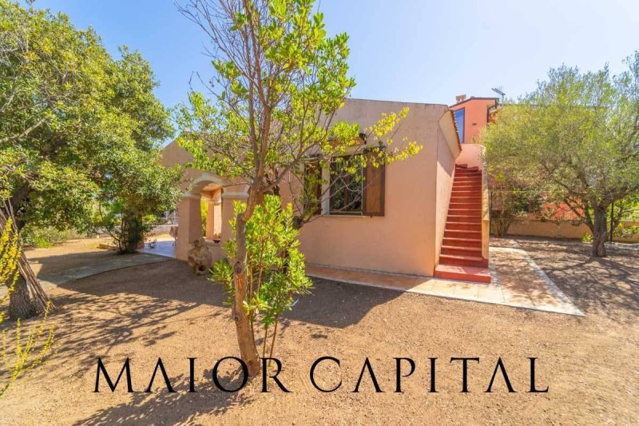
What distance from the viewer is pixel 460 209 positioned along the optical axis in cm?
978

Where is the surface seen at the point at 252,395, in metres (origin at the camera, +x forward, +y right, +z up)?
(2.80, -0.74, -2.02)

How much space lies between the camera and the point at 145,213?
7.80 meters

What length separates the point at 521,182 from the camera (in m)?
11.5

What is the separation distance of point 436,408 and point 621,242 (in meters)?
18.6

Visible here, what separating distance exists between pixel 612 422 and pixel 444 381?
4.74 feet

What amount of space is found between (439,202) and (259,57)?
671 cm

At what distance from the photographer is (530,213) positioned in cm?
1430

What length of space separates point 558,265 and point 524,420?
851 cm

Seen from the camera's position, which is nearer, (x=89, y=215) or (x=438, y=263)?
(x=89, y=215)

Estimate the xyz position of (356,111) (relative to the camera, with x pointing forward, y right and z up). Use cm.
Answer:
(778, 114, 312)

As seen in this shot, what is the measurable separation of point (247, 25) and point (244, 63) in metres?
0.34

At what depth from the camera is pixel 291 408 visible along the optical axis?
2.62 m

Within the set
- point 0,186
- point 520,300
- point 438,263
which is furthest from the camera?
point 438,263

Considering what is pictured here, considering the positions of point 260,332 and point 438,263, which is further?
point 438,263

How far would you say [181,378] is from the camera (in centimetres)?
311

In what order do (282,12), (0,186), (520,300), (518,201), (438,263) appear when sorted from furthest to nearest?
(518,201) → (438,263) → (520,300) → (0,186) → (282,12)

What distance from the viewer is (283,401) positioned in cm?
271

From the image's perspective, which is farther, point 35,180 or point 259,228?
point 35,180

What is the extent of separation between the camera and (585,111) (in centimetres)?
786

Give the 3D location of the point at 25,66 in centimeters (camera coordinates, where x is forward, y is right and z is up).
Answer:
(410, -476, 237)

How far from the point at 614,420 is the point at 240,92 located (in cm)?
499

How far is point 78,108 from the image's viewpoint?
4.68m
